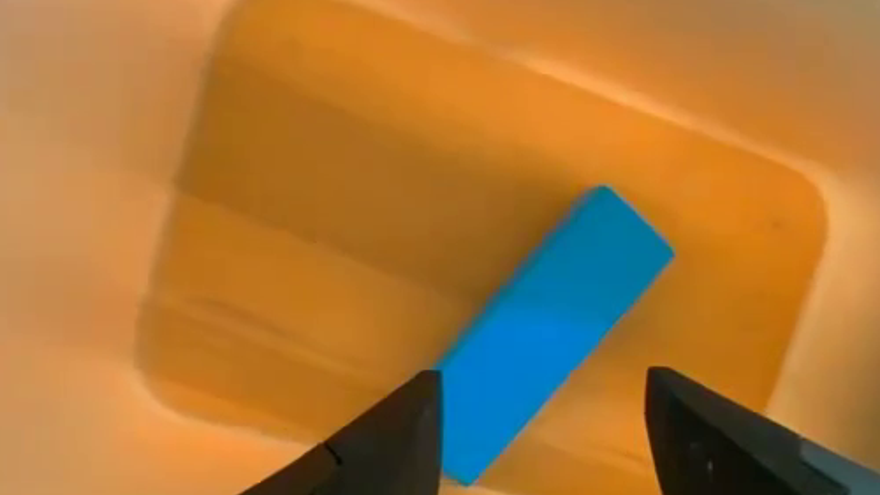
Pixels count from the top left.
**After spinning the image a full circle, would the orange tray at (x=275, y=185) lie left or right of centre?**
left

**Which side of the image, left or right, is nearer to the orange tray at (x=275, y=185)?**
left

